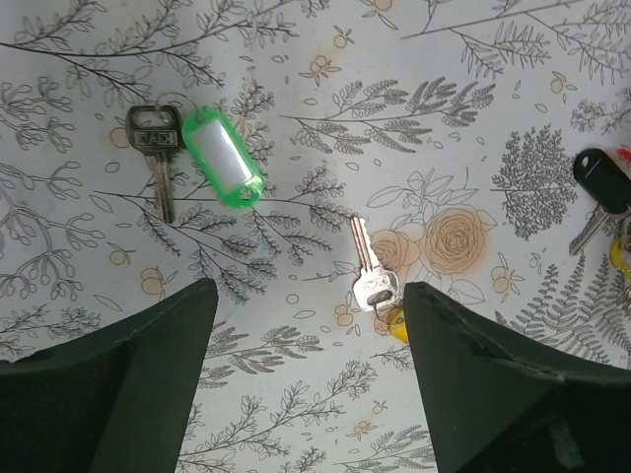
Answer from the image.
Is the green-tagged key @ <215, 145> sitting left or right of the silver key @ <376, 290> in the photo?
left
When the green-tagged key @ <215, 145> is moved to the silver key @ <376, 290>, is the motion up or down in the image?
down
Can you confirm whether the green-tagged key @ <215, 145> is narrower than 5 cm? Write 1 for yes and 0 for no.
1
